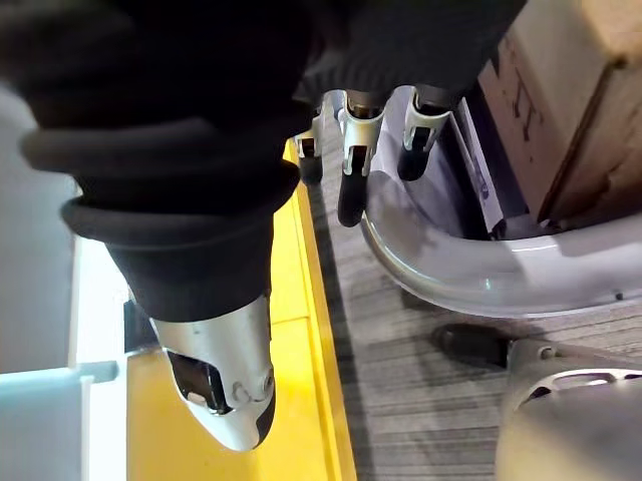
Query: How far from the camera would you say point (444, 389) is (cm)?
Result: 54.6 centimetres
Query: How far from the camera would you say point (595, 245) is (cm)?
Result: 9.2 centimetres
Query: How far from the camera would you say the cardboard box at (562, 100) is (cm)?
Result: 9.6 centimetres
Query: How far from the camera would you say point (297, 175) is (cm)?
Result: 6.2 centimetres
